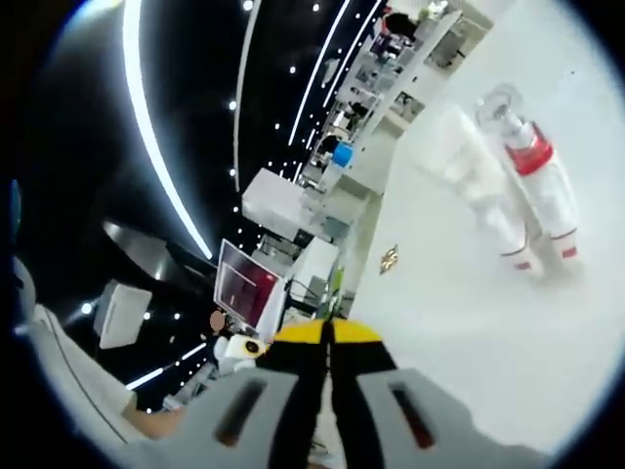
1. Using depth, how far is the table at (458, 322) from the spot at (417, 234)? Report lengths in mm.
237
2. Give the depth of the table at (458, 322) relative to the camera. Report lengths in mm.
201
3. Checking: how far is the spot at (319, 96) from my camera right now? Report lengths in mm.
4799
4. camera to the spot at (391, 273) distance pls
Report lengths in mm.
440
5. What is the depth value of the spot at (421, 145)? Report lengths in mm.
594
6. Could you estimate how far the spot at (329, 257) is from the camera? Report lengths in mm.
2100
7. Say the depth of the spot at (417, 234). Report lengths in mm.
410
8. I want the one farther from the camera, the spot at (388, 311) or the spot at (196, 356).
spot at (196, 356)
